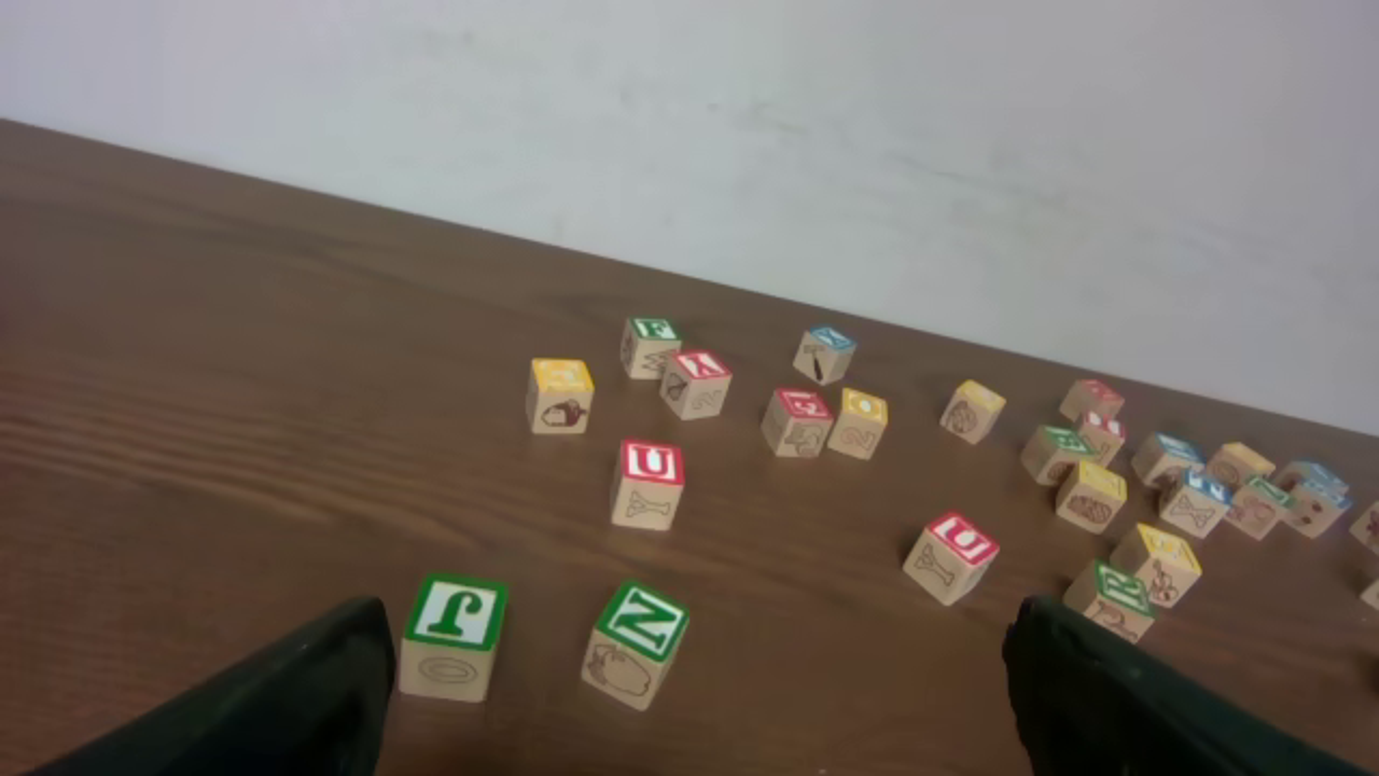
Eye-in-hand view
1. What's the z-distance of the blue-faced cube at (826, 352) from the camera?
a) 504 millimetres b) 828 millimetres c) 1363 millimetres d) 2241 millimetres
a
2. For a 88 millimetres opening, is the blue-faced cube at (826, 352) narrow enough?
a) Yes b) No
a
